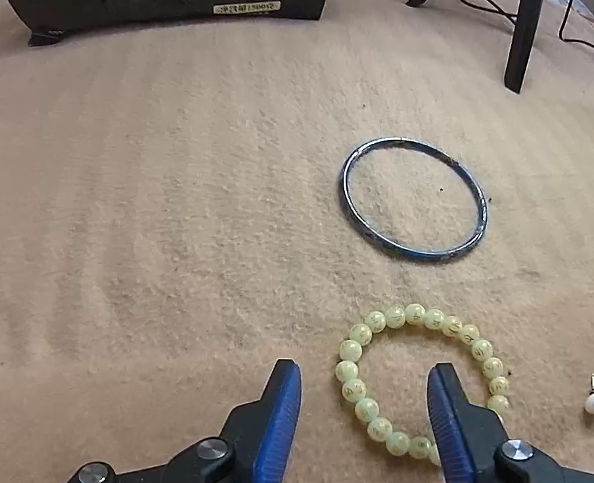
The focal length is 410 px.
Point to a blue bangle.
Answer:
(345, 184)

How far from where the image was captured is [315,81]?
0.218m

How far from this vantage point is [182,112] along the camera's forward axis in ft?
0.636

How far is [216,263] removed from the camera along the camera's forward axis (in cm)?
14.9

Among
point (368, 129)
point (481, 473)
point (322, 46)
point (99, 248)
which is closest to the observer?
point (481, 473)

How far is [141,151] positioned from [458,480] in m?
0.178

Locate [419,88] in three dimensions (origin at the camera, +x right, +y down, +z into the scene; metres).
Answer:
(0.072, -0.095, 0.227)

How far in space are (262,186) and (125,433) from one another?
110mm

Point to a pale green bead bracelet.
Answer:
(358, 404)

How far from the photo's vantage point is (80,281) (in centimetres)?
14.0

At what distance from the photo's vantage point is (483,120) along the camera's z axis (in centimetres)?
21.8

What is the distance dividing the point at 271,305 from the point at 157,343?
0.043 m

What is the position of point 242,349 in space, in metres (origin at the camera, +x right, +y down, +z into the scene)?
(-0.019, 0.036, 0.132)

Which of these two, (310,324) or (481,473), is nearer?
(481,473)

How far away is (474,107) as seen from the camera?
225 millimetres

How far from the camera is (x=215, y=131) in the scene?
18.8 cm

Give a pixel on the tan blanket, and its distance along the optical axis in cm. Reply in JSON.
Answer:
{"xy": [96, 250], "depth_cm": 14.7}

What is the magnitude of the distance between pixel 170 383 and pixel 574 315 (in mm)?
169

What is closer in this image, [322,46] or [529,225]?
[529,225]

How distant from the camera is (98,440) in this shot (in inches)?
4.30
